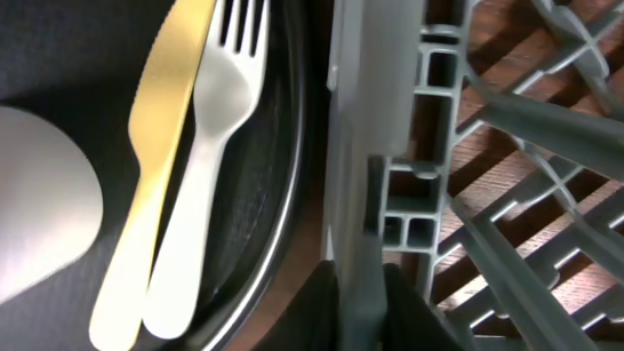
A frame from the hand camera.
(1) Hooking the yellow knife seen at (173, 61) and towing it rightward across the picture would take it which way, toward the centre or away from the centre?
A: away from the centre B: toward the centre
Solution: B
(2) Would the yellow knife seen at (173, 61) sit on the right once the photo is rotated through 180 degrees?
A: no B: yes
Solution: B
